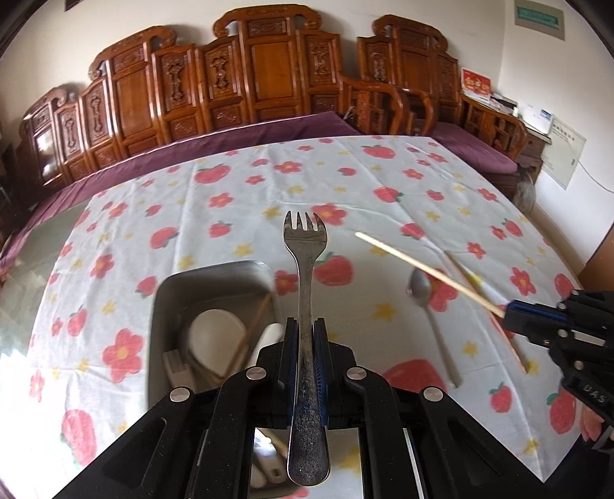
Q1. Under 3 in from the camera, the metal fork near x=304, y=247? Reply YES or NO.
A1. NO

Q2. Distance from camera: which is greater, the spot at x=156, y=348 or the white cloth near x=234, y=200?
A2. The white cloth near x=234, y=200

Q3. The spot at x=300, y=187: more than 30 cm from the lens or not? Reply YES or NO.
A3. YES

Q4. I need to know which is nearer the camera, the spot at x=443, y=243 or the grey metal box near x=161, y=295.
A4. The grey metal box near x=161, y=295

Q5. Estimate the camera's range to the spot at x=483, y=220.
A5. Roughly 36.8 cm

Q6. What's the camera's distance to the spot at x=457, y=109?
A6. Roughly 116.2 cm

